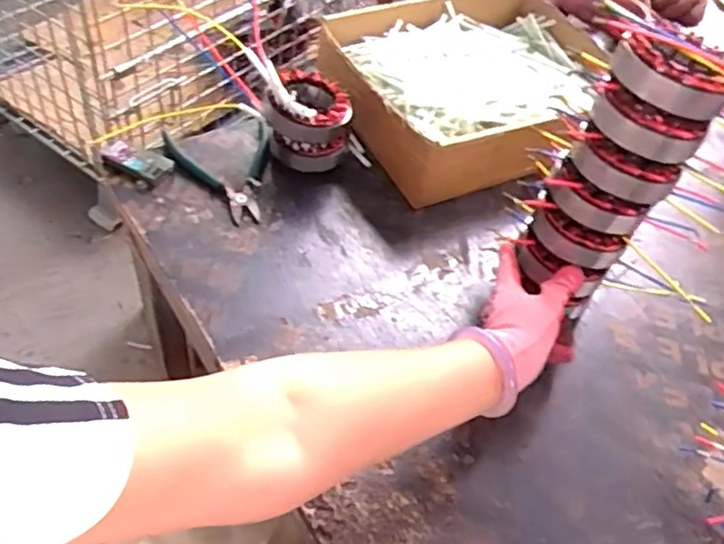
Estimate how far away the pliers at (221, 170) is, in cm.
70.0
